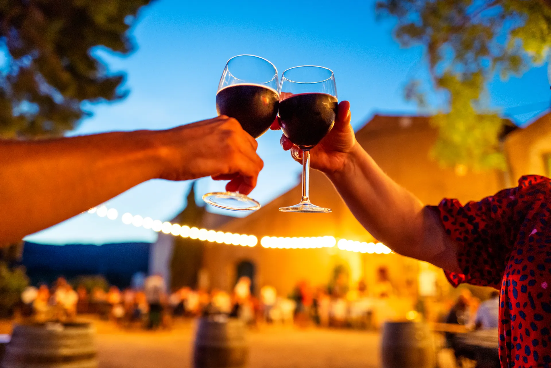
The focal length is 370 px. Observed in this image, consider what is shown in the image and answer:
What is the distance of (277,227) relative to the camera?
17906 mm

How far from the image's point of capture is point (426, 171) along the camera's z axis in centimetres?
1484

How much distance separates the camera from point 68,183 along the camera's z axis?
570mm

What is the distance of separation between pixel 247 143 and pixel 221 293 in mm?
12503

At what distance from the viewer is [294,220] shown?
1770 cm

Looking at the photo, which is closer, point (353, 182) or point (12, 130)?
point (353, 182)

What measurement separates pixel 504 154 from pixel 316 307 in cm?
831

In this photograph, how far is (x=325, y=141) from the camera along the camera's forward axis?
115 cm

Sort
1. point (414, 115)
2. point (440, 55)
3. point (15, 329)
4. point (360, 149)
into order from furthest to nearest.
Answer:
point (414, 115) > point (440, 55) > point (15, 329) > point (360, 149)

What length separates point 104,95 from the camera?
796 cm

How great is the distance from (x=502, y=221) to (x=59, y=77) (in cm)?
796

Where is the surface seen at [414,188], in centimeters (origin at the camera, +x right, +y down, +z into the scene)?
(564, 20, 1483)

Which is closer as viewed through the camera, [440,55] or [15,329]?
[15,329]

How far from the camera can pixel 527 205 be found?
1091 millimetres

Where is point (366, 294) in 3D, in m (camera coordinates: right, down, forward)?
(3.47, 4.19, 13.96)

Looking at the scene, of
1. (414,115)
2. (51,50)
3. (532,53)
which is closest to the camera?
(532,53)

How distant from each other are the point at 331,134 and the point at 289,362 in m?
6.64

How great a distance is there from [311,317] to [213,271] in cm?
675

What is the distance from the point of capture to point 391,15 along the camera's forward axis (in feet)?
30.6

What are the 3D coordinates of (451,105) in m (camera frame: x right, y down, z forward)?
(4.48, -2.01, 9.34)

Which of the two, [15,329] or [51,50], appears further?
[51,50]

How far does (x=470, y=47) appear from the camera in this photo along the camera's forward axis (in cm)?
746

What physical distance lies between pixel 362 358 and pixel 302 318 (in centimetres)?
640
